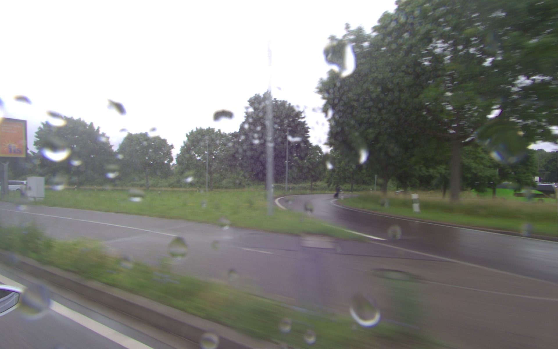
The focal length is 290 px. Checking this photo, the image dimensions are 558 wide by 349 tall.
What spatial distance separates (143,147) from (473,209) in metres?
51.0

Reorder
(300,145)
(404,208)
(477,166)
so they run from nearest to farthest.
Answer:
(404,208) < (300,145) < (477,166)

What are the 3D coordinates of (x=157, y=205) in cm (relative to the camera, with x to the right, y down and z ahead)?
(-528, 108, 1232)

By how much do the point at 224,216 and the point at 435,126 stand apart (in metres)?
14.6

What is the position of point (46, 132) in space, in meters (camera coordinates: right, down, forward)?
(-35.99, -7.02, 44.05)

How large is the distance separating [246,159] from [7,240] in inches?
1309

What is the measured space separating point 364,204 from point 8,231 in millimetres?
21445

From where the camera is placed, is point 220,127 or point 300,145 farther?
point 220,127

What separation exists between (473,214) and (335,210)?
23.0 feet

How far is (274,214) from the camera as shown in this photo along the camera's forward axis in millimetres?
10184

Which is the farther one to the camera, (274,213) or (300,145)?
(300,145)

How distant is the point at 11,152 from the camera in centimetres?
2036

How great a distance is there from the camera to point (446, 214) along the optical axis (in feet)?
49.9

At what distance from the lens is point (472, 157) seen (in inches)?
1844

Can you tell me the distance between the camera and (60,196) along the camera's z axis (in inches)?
642

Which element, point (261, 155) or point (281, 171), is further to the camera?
point (281, 171)

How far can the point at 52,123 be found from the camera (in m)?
46.2

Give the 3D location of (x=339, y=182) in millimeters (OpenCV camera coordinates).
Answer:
(14634, 606, 69426)

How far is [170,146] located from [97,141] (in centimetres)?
1181

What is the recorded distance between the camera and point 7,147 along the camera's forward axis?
66.3ft

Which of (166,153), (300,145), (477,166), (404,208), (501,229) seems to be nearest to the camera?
(501,229)

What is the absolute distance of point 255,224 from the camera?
27.3 feet

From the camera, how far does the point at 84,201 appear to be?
1443 cm
